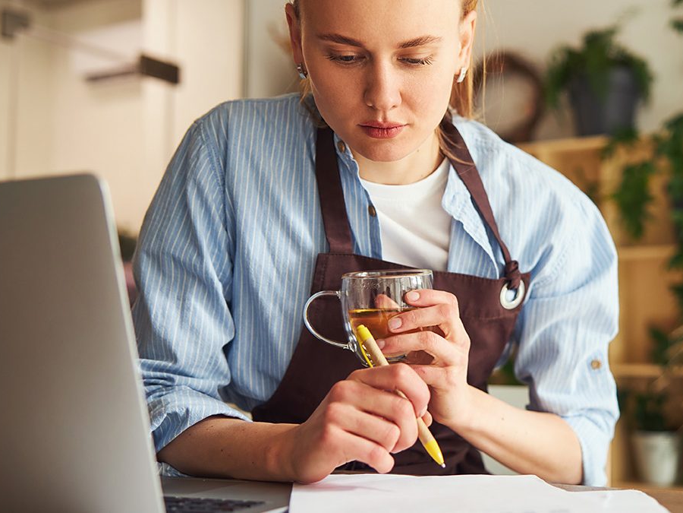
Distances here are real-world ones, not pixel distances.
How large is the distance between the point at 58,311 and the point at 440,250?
76 centimetres

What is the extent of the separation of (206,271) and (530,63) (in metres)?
3.27

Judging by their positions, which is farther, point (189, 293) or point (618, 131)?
point (618, 131)

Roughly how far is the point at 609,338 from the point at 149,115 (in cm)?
313

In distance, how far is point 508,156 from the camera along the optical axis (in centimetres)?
134

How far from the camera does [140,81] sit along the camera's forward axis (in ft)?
13.0

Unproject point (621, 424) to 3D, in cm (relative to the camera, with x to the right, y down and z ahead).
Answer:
(125, 75, 373)

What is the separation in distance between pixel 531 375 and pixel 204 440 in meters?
0.56

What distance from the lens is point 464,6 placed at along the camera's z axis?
112 centimetres

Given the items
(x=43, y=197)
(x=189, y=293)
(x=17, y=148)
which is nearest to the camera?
(x=43, y=197)

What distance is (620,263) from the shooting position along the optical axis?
3866mm

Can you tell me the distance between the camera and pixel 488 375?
50.8 inches

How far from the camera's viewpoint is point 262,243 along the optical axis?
3.93 feet

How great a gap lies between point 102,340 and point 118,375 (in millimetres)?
26

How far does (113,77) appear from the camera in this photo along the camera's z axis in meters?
3.84

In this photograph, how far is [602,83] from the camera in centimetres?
364

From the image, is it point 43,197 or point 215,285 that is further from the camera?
point 215,285

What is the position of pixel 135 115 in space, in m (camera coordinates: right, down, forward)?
(-0.96, -0.66, 3.91)

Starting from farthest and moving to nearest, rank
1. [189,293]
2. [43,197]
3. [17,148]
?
[17,148], [189,293], [43,197]

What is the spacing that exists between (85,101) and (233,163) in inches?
108

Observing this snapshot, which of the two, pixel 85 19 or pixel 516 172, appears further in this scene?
pixel 85 19

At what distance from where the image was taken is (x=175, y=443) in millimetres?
1008

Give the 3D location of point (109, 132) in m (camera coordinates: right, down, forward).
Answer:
(-1.05, -0.56, 3.80)
